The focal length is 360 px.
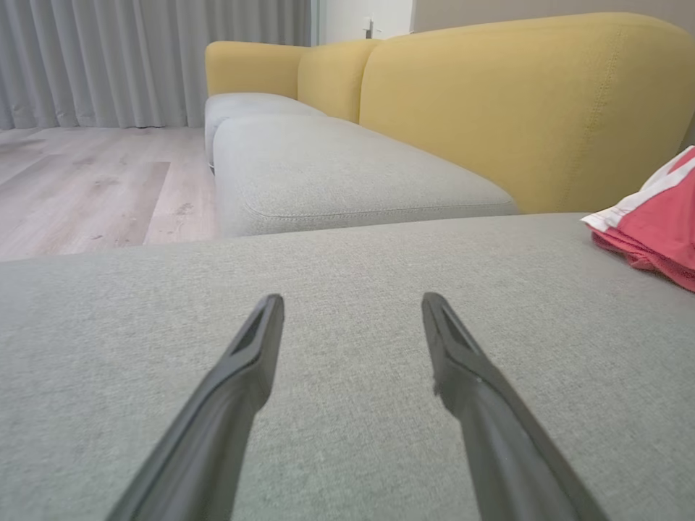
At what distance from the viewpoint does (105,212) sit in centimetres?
135.9

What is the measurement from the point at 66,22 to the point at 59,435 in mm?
3671

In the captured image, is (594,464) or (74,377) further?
(74,377)

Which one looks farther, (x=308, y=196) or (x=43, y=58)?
(x=43, y=58)

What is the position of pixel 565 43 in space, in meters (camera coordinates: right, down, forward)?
(0.406, -0.405, 0.657)

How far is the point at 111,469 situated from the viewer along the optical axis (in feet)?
0.459

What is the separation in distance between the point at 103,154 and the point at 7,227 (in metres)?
1.143

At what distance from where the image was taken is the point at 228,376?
73 mm

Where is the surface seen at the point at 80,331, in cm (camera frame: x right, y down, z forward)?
(-16.4, 4.3, 21.3)

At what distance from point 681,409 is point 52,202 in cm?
187.8

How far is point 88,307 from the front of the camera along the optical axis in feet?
0.779

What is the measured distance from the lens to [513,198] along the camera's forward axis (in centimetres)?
73.6

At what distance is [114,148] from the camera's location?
230.7 centimetres

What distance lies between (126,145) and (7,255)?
1.656 meters

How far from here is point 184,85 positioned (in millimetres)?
3058

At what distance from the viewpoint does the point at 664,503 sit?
0.142m

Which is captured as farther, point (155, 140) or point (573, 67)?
point (155, 140)

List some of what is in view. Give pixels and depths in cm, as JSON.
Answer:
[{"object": "mustard-yellow upholstered backrest", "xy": [524, 101], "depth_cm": 73.7}]
